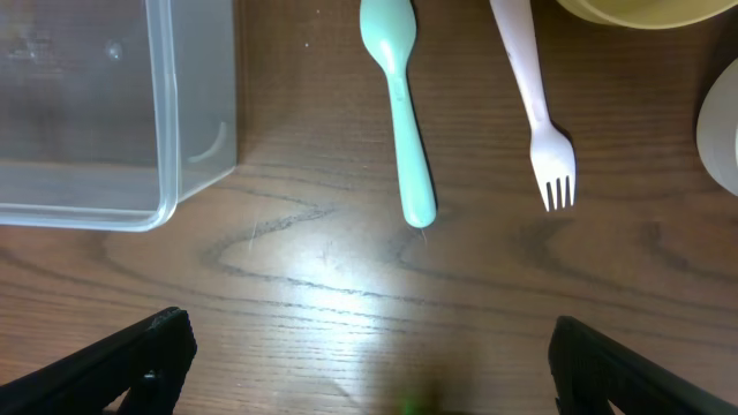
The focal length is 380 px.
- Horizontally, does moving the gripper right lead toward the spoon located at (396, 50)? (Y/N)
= Y
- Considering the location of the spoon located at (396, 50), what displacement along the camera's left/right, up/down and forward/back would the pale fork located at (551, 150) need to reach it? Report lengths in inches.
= 3.8 left / 2.4 up / 0.1 back
